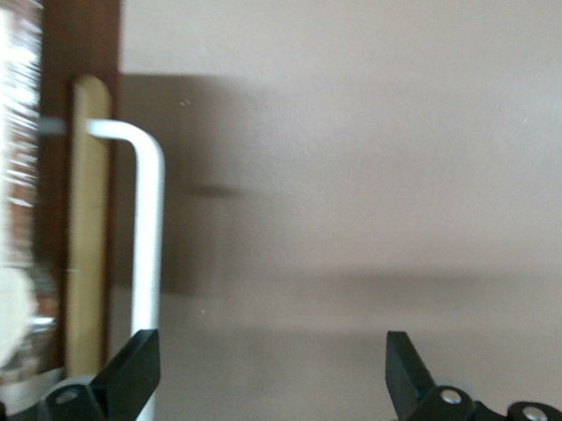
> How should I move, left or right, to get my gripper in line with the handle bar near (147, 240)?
Left
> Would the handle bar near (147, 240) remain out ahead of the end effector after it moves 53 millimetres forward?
No
